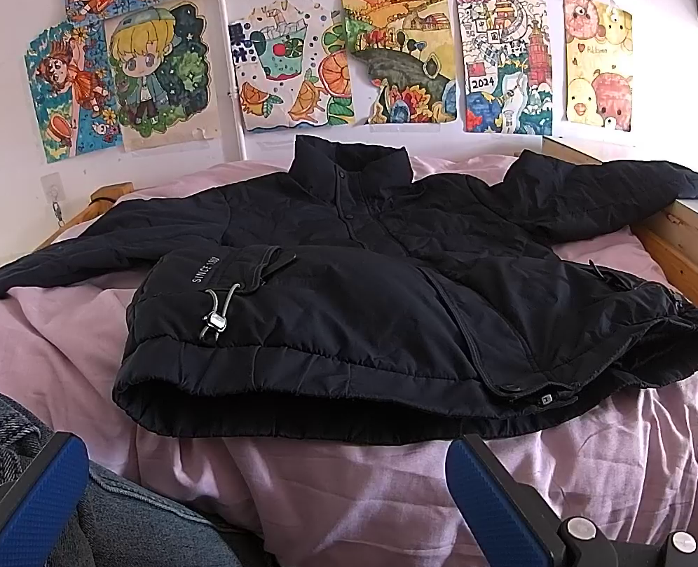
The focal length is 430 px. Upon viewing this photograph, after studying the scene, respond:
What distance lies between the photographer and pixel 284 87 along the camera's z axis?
91.8 cm

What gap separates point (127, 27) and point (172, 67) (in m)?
0.161

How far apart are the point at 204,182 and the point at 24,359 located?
597 millimetres

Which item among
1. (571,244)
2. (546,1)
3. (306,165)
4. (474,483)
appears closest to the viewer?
(474,483)

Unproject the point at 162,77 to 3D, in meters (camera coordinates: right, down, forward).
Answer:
(-0.416, -0.500, 0.875)

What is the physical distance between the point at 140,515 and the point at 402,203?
0.628 m

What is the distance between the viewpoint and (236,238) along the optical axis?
1.810ft

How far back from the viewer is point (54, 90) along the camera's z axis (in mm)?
840

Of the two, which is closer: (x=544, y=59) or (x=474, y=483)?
(x=474, y=483)

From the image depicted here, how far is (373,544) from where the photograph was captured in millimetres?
234

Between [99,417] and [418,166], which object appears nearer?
[99,417]

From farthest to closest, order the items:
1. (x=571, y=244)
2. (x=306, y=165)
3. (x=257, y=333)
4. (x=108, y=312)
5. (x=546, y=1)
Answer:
(x=546, y=1), (x=306, y=165), (x=571, y=244), (x=108, y=312), (x=257, y=333)

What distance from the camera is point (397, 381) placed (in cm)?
23.8

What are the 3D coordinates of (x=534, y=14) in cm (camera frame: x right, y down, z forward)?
(49.9, -66.9, 86.5)

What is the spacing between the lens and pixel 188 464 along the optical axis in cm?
23.6

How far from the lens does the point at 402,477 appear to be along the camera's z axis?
239 mm

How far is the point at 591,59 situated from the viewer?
3.009 feet

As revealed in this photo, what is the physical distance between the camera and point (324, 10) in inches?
33.26

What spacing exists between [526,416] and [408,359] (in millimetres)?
91

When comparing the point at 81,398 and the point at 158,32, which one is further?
the point at 158,32

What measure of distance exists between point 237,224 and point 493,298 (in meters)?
0.385

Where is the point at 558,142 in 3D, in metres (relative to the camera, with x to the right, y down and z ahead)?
(0.514, -0.337, 0.918)

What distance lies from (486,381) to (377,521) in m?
0.107
